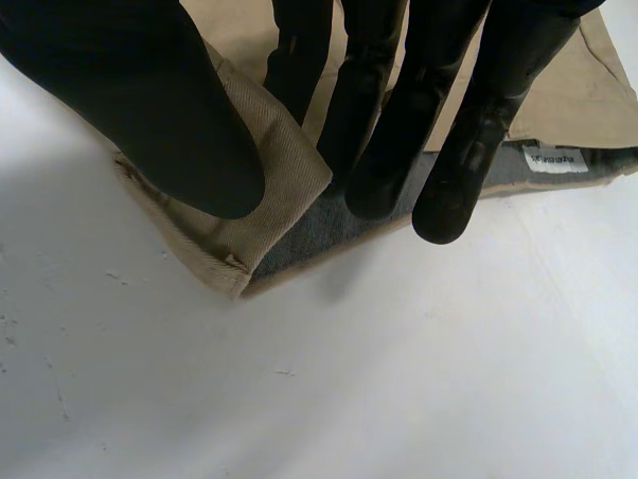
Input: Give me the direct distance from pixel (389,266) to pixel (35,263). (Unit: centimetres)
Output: 12.6 cm
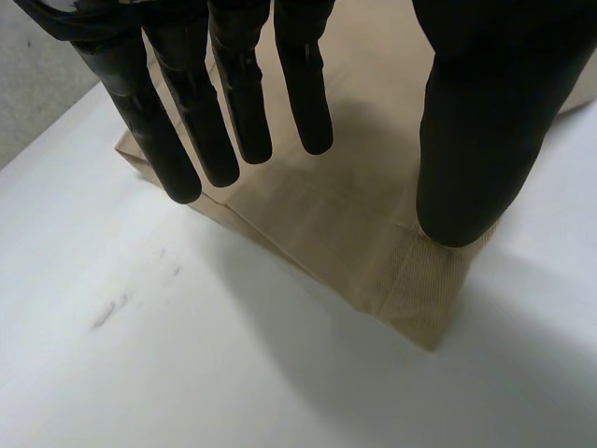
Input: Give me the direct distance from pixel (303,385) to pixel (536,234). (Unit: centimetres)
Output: 10.2 cm
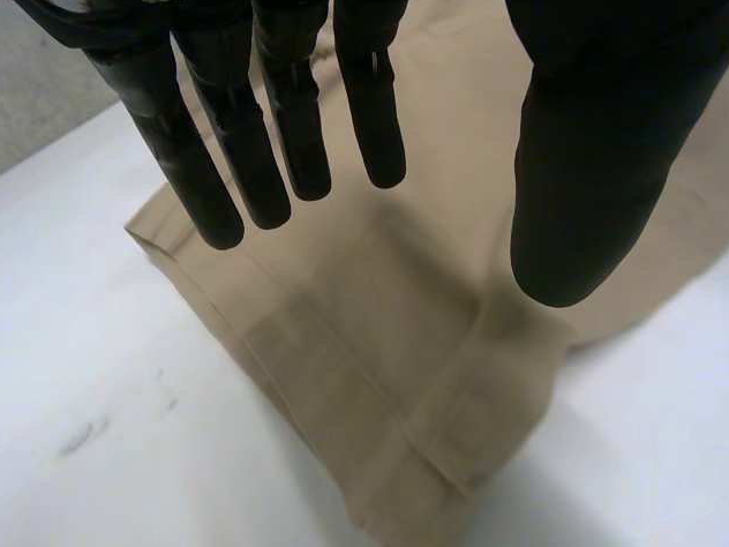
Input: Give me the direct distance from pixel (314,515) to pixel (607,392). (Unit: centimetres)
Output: 11.4 cm
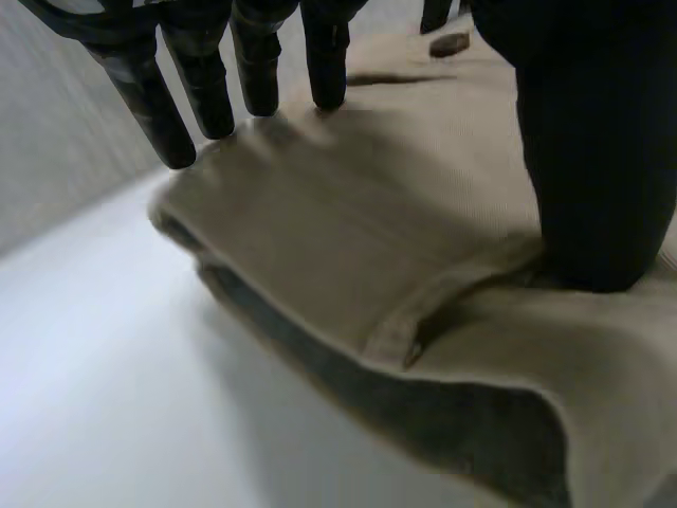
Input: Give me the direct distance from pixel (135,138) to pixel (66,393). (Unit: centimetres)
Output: 34.7 cm
